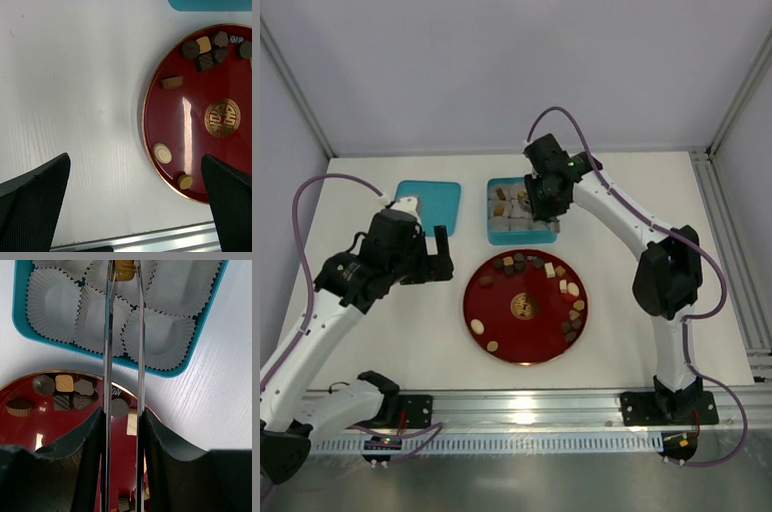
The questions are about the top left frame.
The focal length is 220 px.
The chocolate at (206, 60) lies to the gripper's right.
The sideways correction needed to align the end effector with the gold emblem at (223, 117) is 15.1 cm to the right.
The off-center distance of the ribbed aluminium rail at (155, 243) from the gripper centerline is 3.2 cm to the right.
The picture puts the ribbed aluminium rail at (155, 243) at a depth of 38.8 cm.
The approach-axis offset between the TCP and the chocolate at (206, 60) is 22.6 cm.
